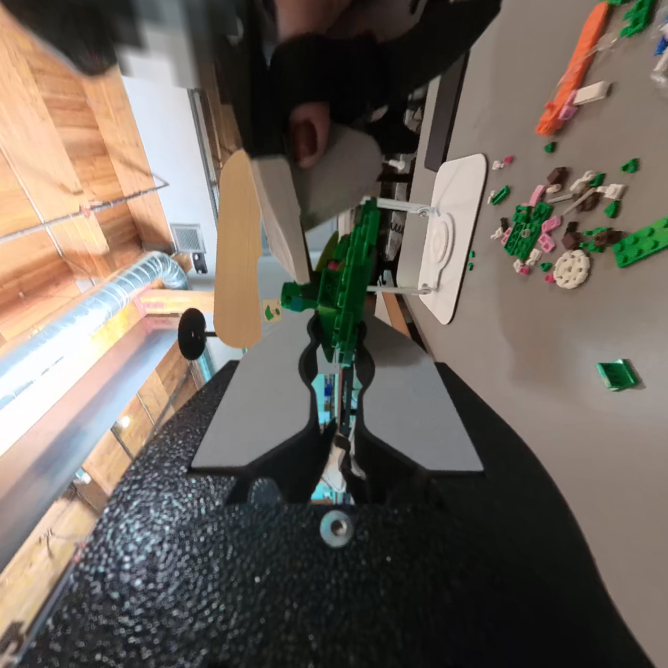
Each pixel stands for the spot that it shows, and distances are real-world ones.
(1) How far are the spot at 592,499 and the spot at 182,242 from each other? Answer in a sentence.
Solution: A straight line from the spot at 592,499 to the spot at 182,242 would be 15.0 feet long.
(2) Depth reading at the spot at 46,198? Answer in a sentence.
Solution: The spot at 46,198 appears at a camera distance of 7.8 feet.
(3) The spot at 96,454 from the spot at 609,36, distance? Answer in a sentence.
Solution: The actual distance between the spot at 96,454 and the spot at 609,36 is close to 14.2 feet.
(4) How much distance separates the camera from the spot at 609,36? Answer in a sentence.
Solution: The spot at 609,36 is at a depth of 0.6 feet.
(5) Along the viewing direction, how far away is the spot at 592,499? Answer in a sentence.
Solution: Along the camera's viewing axis, the spot at 592,499 is 0.6 feet out.
